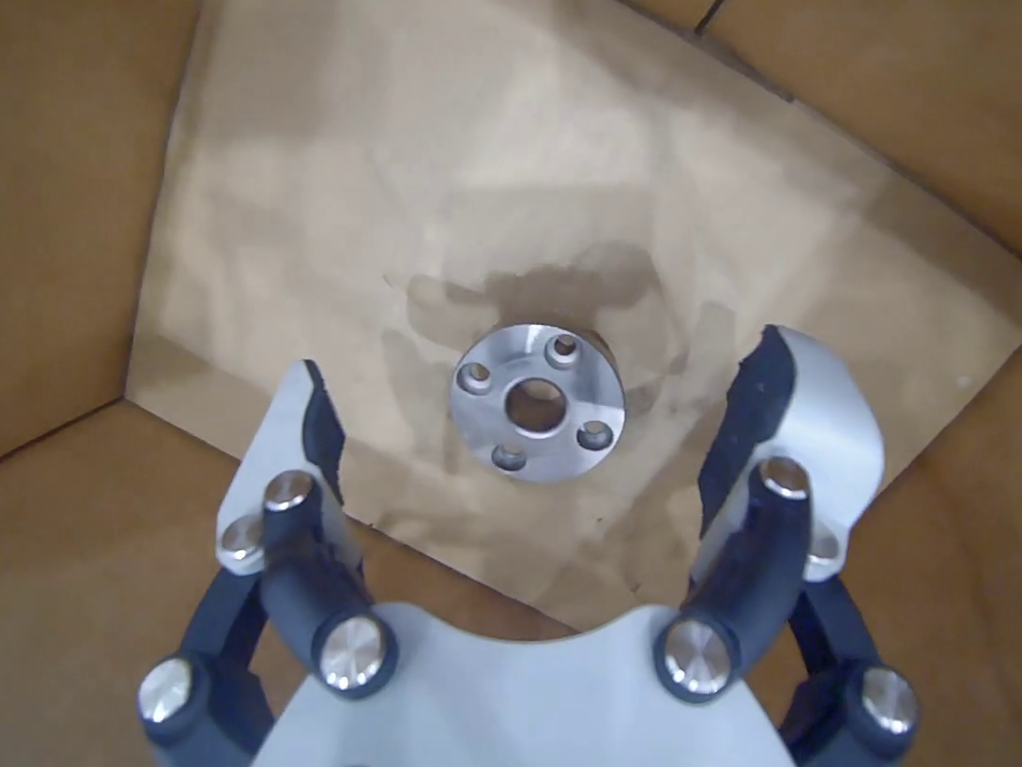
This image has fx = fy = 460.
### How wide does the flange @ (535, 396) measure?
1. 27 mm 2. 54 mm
2

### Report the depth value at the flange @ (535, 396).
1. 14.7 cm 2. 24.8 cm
1

